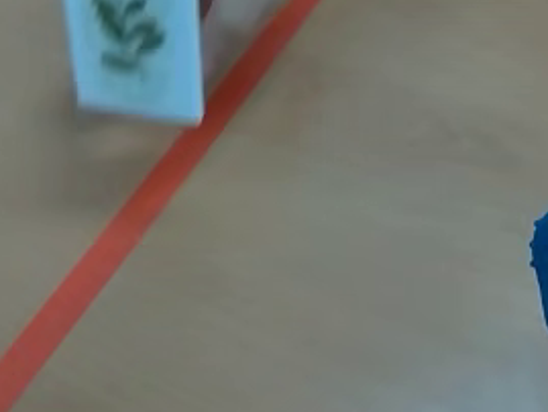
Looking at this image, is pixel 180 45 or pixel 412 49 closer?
pixel 180 45

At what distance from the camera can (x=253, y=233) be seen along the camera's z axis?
40.5 cm

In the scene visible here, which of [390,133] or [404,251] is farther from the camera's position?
[390,133]

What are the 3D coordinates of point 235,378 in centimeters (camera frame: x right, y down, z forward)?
(-1.7, 7.7, 35.8)

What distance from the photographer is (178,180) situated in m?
0.43

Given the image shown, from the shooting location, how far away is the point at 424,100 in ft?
1.49

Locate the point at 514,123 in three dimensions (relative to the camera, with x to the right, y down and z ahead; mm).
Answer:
(134, -46, 442)

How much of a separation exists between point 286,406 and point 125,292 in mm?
98

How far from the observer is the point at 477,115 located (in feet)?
1.46

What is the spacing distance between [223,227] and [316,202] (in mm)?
50

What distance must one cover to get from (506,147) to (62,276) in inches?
9.55

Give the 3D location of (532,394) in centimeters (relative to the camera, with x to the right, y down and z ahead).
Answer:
(11.3, 8.2, 34.6)

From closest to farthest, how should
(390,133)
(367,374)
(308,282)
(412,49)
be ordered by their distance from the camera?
(367,374) < (308,282) < (390,133) < (412,49)

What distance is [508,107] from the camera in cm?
44.9

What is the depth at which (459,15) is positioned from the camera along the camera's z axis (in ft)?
1.64

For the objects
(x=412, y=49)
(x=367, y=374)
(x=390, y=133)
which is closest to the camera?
(x=367, y=374)

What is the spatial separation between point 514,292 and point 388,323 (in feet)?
0.21

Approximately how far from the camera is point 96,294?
1.274ft

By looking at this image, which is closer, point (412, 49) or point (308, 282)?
point (308, 282)

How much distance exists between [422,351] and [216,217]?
12.5cm

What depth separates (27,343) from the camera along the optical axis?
1.226 feet

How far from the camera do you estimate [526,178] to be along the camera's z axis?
1.371 feet
